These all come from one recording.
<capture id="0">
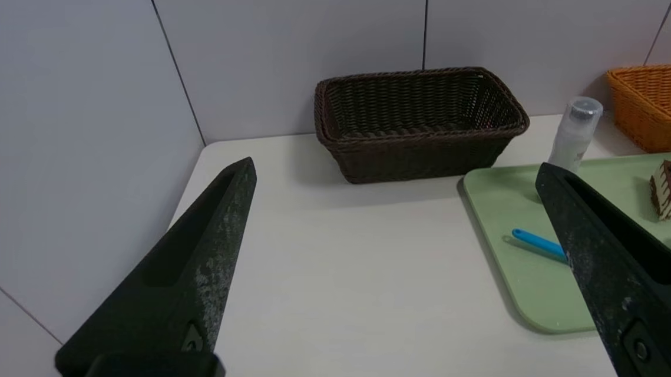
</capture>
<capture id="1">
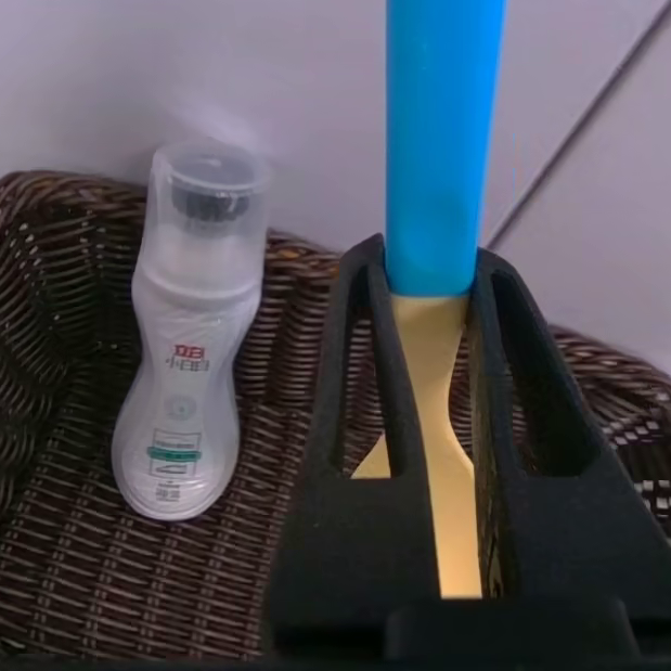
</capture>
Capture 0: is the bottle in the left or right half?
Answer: Right.
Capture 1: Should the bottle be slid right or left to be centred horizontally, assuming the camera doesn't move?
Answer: Right.
